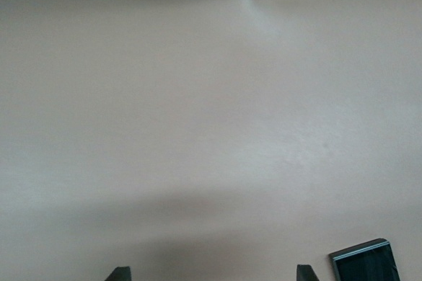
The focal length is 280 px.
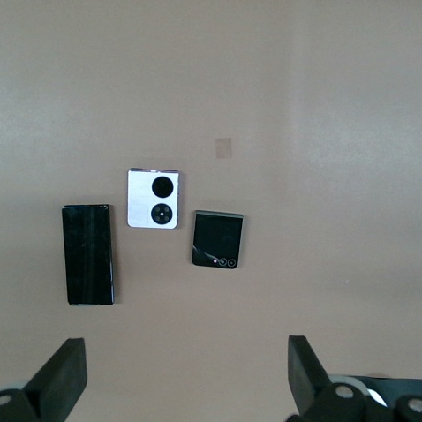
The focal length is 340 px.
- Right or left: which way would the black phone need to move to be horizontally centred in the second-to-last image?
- Left.
